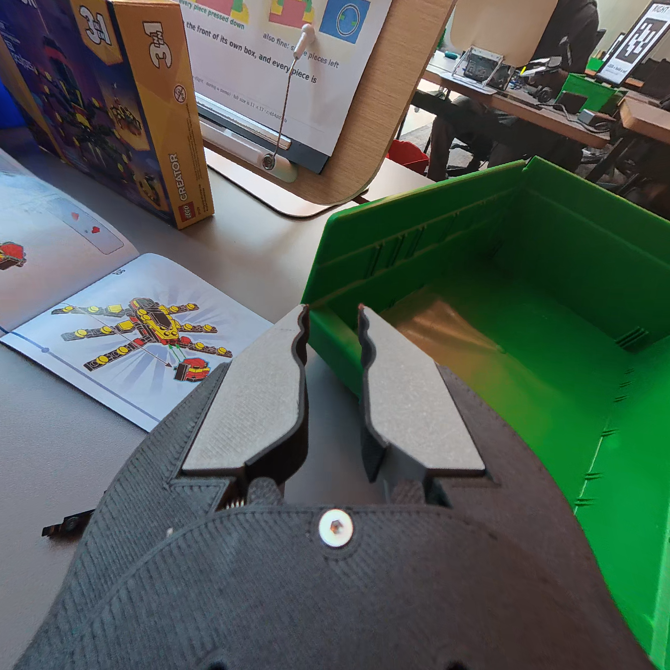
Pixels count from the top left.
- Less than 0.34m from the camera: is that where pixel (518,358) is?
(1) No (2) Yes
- 2
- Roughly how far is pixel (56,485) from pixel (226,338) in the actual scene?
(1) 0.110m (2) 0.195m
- 1
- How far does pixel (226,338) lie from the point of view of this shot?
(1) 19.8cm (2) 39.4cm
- 1
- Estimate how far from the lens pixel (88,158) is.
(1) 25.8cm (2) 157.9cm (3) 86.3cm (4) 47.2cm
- 1
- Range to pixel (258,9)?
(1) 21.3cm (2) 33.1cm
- 1
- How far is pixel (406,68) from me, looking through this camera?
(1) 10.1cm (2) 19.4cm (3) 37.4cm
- 2
